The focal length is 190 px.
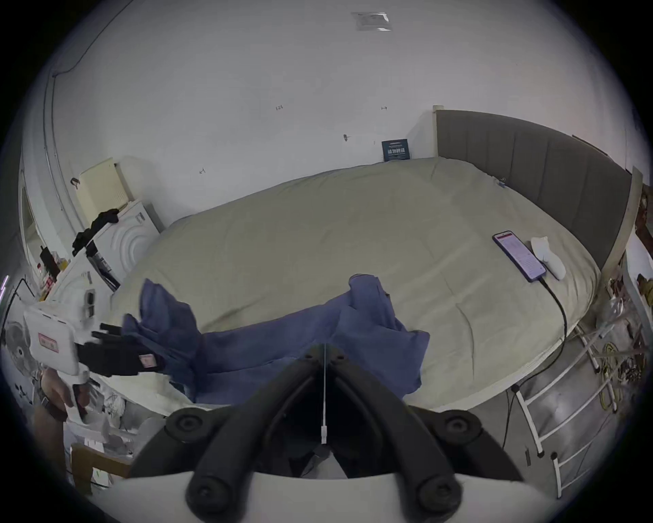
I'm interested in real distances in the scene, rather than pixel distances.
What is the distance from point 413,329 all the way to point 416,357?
7.2cm

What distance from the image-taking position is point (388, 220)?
52.2 cm

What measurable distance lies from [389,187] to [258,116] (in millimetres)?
894

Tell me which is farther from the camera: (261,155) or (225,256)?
(261,155)

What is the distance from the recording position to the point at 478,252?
0.359 m

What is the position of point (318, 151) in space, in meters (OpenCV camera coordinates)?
(-0.050, -0.679, 1.065)

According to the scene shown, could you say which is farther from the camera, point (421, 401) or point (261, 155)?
point (261, 155)

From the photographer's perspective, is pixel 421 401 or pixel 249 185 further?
pixel 249 185

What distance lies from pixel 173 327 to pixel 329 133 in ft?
3.910

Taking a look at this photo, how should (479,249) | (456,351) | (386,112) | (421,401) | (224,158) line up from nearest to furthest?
(421,401) < (456,351) < (479,249) < (386,112) < (224,158)

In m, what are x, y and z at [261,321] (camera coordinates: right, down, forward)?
(-0.128, 0.116, 0.355)

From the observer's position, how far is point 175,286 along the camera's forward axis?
1.686ft

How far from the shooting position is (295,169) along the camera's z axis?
44.46 inches

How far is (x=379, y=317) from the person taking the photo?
0.262 metres

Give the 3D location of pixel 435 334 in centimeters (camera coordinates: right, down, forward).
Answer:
(17.5, 11.5, 26.4)

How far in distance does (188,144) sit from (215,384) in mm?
1424

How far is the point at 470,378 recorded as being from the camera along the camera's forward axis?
19.7 cm

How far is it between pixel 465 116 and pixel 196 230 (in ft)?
4.872

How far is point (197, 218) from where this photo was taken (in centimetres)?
104.6

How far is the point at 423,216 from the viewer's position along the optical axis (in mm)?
500

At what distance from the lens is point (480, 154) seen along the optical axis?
1.956ft

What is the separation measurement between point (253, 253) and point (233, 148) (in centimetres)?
91.2

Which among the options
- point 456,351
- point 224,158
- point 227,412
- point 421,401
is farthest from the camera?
point 224,158
